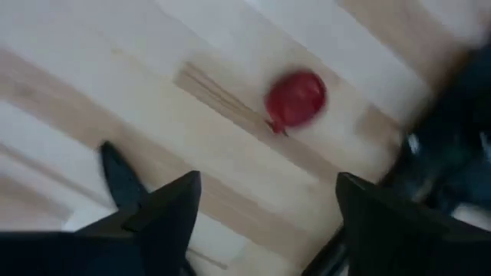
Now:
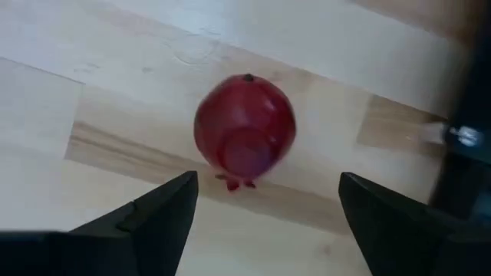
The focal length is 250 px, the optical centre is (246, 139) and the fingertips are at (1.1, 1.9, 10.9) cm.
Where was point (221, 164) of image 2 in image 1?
[279, 114]
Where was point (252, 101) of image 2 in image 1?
[309, 85]
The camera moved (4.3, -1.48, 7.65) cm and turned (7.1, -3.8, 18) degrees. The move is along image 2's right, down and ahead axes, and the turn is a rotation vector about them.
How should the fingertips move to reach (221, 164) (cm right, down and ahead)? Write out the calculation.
Same point in image 1: (279, 114)
Lens distortion: small
Without the rotation = (279, 114) rotated by (-7.1, 3.8, -18) degrees = (291, 133)
Shift in x = 291 - 221 = 70 px
Pixels from centre = 291 - 246 = 45 px
Depth = (focal length * move right - pixels from centre * move ahead) / shift = (250 * 4.3 - 45 * 7.65) / 70 = (1075 - 344.25) / 70 = 730.75 / 70 = 10.4 cm
Right of the camera = (x - centre x) * depth / focal length = (221 - 246) * 10.4 / 250 = -1.0 cm
Down from the camera = (y - centre y) * depth / focal length = (164 - 139) * 10.4 / 250 = 1.0 cm
From the fingertips = (right, down, depth) - fingertips = (-1.0, 1.0, 10.4) - (1.1, 1.9, 10.9) = (-2.1, -0.9, -0.5) cm
Is that point where the fingertips would close? maybe
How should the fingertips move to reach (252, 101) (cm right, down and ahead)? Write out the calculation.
Same point in image 1: (309, 85)
Lens distortion: small
Without the rotation = (309, 85) rotated by (-7.1, 3.8, -18) degrees = (310, 96)
Shift in x = 310 - 252 = 58 px
Pixels from centre = 310 - 246 = 64 px
Depth = (focal length * move right - pixels from centre * move ahead) / shift = (250 * 4.3 - 64 * 7.65) / 58 = (1075 - 489.6) / 58 = 585.4 / 58 = 10.1 cm
Right of the camera = (x - centre x) * depth / focal length = (252 - 246) * 10.1 / 250 = 0.2 cm
Down from the camera = (y - centre y) * depth / focal length = (101 - 139) * 10.1 / 250 = -1.5 cm
From the fingertips = (right, down, depth) - fingertips = (0.2, -1.5, 10.1) - (1.1, 1.9, 10.9) = (-0.9, -3.4, -0.8) cm
Is that point where the fingertips would close? no
